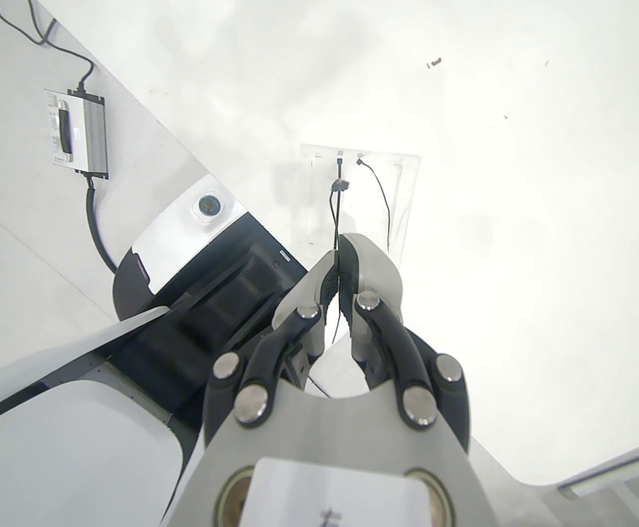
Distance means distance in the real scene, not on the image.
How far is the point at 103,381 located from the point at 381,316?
0.601 m

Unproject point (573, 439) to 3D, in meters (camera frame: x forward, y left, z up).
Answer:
(0.284, -0.303, -0.249)

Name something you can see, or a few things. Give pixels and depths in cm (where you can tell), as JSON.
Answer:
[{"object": "zip tie", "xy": [338, 214]}, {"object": "clear plate", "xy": [406, 167]}, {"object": "grey box", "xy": [81, 132], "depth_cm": 78.1}]

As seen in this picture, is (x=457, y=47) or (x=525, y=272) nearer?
(x=457, y=47)

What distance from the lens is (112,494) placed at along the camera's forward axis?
169 mm

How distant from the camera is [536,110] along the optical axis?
19.2cm

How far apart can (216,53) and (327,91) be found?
98 millimetres

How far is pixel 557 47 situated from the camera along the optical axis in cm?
18.0

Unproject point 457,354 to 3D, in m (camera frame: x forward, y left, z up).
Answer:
(0.258, -0.138, -0.125)

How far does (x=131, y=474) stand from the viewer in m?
0.184

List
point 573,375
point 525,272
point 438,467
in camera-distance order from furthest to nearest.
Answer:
1. point 573,375
2. point 525,272
3. point 438,467

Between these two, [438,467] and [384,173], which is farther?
[384,173]

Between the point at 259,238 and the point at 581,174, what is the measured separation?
671 millimetres

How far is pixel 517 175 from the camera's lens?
20.6cm

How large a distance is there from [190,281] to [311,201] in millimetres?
588

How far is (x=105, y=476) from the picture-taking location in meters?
0.171

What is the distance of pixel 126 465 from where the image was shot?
18.4 centimetres

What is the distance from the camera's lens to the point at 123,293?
60.6 cm
